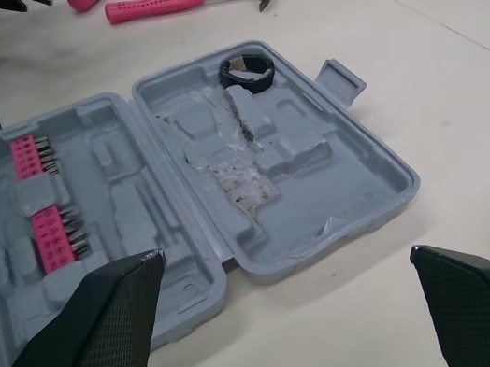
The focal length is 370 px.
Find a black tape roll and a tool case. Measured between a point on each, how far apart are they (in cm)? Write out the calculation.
Black tape roll: at (246, 63), depth ≈ 31.3 cm
Tool case: at (200, 172), depth ≈ 24.9 cm
Difference in the image plane ≈ 10.5 cm
Depth difference = 31.3 - 24.9 = 6.4 cm
Straight-line distance = sqrt(difference in the image plane^2 + depth difference^2) = sqrt(10.5^2 + 6.4^2) = 12.3 cm
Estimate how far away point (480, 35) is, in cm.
34.0
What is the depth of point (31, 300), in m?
0.200
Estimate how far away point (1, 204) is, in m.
0.243
